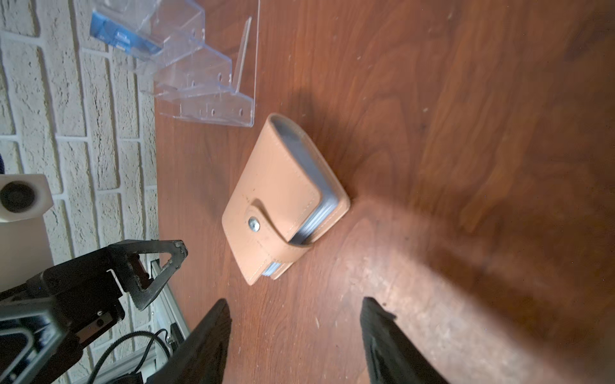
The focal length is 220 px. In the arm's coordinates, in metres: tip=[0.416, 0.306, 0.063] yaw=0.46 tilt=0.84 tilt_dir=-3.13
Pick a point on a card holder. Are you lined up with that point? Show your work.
Card holder: pixel (276, 196)
Spot straight below the gripper: (358, 269)
Offset right in the image ≈ -0.040 m
Offset up in the image ≈ 0.040 m
Image right, in the arm's axes = (cos(yaw), sin(yaw)) = (cos(0.46), sin(0.46)) = (0.896, 0.444)
Image up, in the arm's axes = (-sin(yaw), cos(yaw)) = (-0.444, 0.896)
Move = offset right × image right + offset up × image up = -0.040 × (0.896, 0.444) + 0.040 × (-0.444, 0.896) = (-0.054, 0.018) m
Target = tip + move = (0.416, 0.306) + (-0.054, 0.018) = (0.362, 0.324) m
Length of the move = √((-0.054)² + 0.018²) = 0.057 m
Lined up (within 0.02 m)? 0.057 ≥ 0.02, so no
